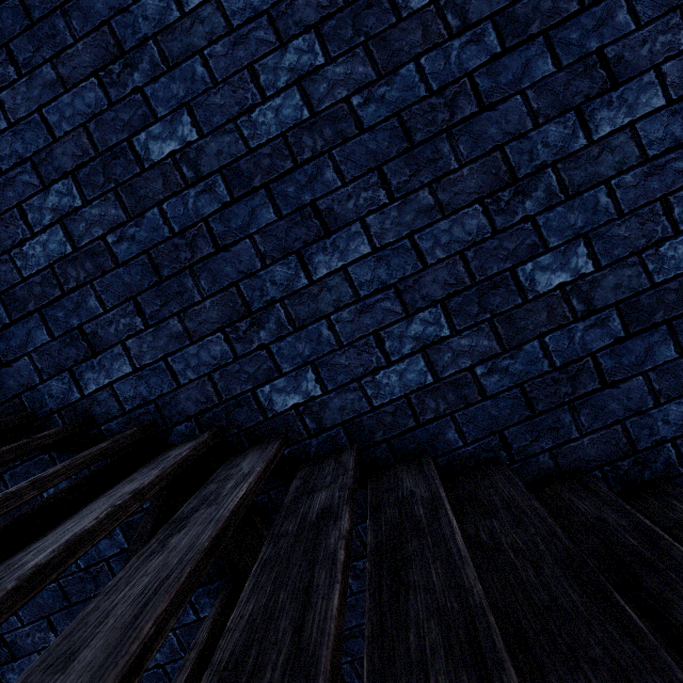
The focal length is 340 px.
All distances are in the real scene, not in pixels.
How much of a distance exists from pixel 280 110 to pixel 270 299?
37.8 inches

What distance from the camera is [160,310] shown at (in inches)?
74.9

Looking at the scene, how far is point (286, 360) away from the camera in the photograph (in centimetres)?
186

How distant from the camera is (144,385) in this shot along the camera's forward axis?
1.95 m

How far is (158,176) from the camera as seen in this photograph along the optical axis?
183 centimetres

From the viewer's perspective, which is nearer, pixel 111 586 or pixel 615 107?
pixel 111 586

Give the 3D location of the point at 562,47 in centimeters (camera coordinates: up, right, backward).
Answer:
(138, 104, -160)

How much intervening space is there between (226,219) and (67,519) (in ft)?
4.86

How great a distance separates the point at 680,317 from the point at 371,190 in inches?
64.3

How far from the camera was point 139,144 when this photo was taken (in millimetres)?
1825

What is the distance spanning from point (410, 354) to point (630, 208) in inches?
49.4

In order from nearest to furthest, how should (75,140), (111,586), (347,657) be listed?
(111,586) → (75,140) → (347,657)

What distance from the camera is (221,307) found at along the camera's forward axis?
6.13 ft

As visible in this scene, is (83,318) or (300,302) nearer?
(300,302)

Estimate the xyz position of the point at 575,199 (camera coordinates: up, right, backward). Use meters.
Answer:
(0.69, 1.14, -1.66)

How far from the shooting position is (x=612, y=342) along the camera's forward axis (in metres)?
1.70

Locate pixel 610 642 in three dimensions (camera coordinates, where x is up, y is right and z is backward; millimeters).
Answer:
(-735, 657, -832)

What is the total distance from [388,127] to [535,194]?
2.60 ft

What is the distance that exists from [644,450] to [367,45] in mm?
2458

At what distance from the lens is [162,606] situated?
30.9 inches

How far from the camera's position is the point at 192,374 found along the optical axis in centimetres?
192

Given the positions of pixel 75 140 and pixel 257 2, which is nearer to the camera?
pixel 257 2

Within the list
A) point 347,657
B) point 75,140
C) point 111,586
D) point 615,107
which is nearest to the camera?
point 111,586
